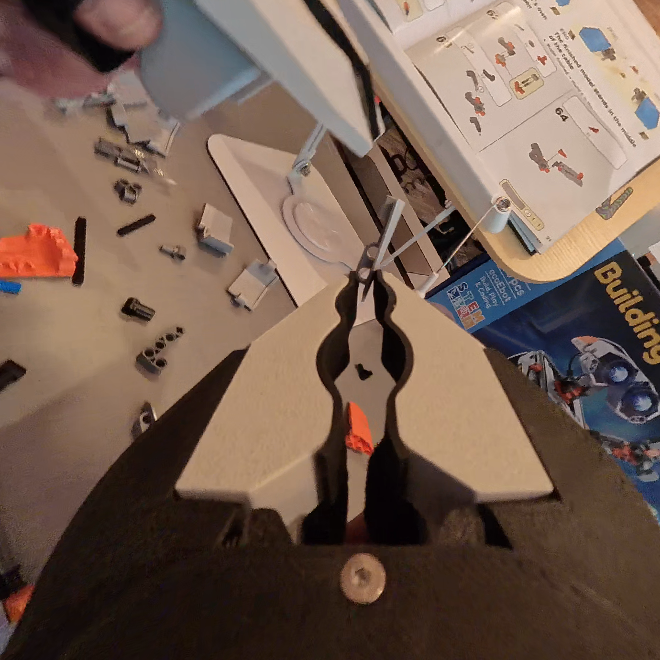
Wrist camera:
point (158, 651)/point (630, 180) closer to camera:
point (158, 651)
point (628, 51)–point (158, 651) distance (centimeters):
48
lens-to-point (252, 389) distance (centimeters):
9
camera range to point (648, 78) (centimeters):
31
range to point (628, 51) (centimeters):
31
